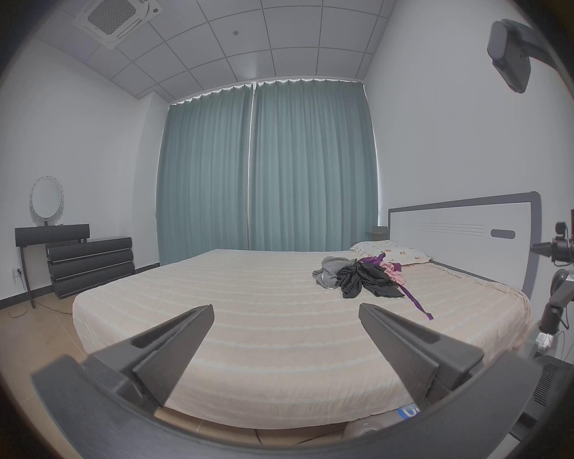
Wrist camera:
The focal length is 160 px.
Operator: Which is nearer in depth, pixel (370, 235) or pixel (391, 167)?
Robot: pixel (391, 167)
Operator: How much distance separates the camera from pixel (267, 227) in meters? Digits only.
Robot: 2.01
Operator: the camera and pixel (169, 172) less than 5 meters apart? (yes/no)
Robot: Yes.
Operator: Length of the straight line joining pixel (391, 167) and pixel (370, 235) in meters? Digits only.
Robot: 0.87
Operator: If I'm looking through this camera, how far away is pixel (165, 119) in meters? Digits only.
Robot: 2.01
